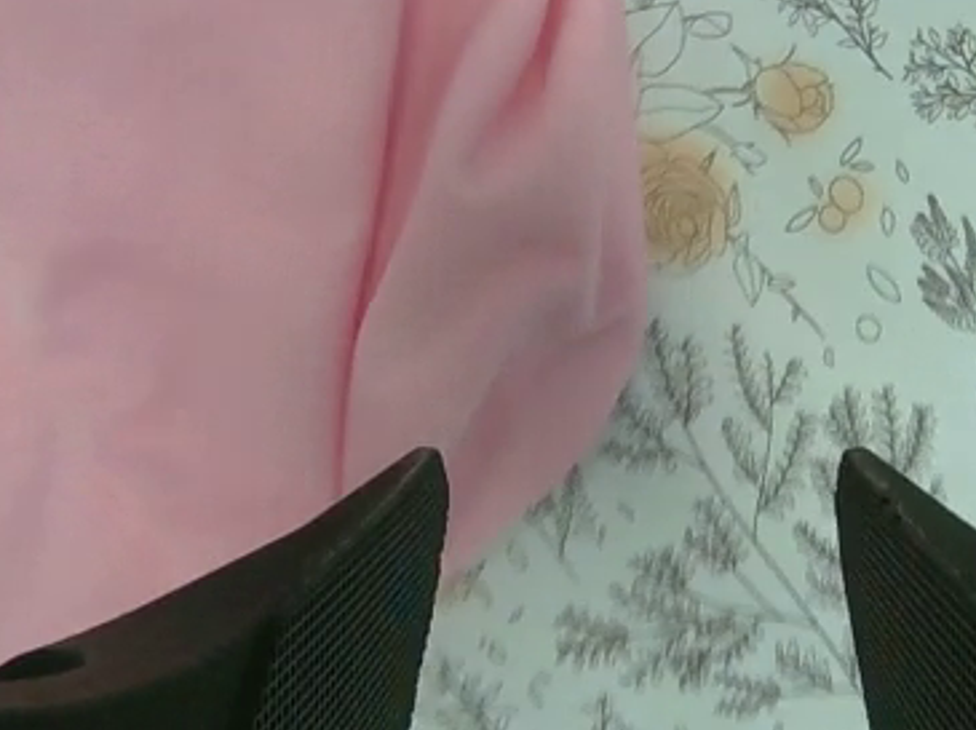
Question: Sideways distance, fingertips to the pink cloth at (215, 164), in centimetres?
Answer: 8.1 centimetres left

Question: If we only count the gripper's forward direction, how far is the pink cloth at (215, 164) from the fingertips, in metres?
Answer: 0.070 metres

